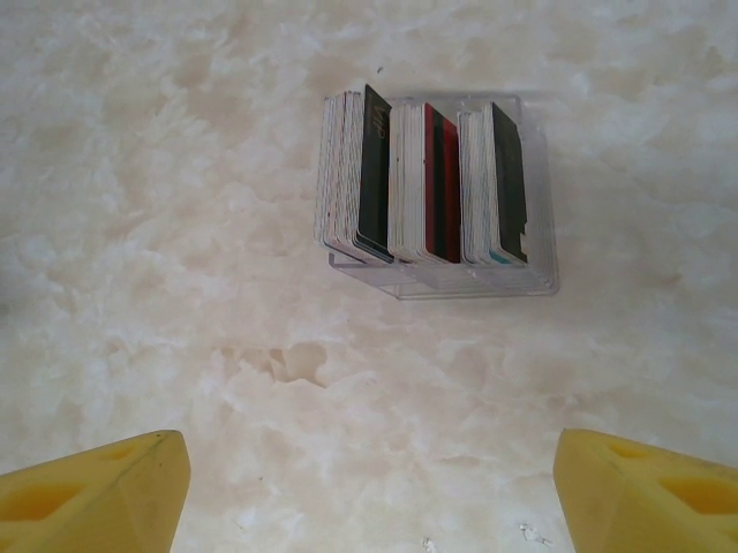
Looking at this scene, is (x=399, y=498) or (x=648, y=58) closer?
(x=399, y=498)

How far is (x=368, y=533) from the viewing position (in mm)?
250

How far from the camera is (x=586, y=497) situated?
3.22 inches

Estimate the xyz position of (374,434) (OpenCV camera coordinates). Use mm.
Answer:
(3, 90, 265)

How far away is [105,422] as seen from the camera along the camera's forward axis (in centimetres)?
31.5

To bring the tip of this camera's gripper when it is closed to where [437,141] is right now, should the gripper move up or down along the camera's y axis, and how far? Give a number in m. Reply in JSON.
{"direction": "up", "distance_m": 0.110}

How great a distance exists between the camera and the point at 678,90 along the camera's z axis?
27.5 cm

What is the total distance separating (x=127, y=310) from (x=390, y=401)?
21.2 centimetres

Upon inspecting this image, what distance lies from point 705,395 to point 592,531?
19.7 cm

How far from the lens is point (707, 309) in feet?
0.780

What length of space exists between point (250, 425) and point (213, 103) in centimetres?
26.1

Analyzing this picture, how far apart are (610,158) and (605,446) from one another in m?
0.245

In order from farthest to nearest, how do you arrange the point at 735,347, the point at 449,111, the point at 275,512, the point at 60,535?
the point at 449,111, the point at 275,512, the point at 735,347, the point at 60,535

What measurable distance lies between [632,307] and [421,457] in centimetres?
14.4

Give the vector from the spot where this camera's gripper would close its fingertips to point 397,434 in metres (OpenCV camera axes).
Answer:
(0.016, 0.053, 0.168)

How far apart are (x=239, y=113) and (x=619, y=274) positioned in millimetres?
300

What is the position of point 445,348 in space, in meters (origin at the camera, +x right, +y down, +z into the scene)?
(0.045, 0.040, 0.268)

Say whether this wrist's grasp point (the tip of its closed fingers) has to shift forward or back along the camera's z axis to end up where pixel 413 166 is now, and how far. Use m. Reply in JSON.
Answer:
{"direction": "forward", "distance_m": 0.138}

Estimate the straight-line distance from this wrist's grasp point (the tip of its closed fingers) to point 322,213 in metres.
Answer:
0.147

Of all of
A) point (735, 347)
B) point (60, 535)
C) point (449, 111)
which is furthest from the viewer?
point (449, 111)

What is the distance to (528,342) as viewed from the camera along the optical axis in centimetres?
25.7

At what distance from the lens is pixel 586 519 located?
0.082 meters

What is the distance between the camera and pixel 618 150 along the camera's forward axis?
0.274 metres

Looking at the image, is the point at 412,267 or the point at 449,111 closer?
the point at 412,267

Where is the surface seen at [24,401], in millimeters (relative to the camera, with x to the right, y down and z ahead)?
(-260, 91, 338)

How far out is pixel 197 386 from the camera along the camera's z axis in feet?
0.997
